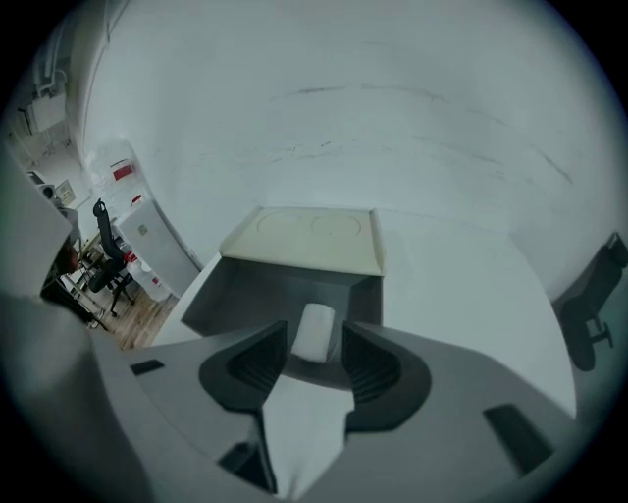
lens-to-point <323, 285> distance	22 cm
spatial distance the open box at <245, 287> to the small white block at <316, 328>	14 cm
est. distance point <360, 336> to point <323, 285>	14 cm
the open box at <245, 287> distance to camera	22 cm
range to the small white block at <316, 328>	14 cm
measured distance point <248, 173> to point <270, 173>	8 cm
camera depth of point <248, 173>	40 cm
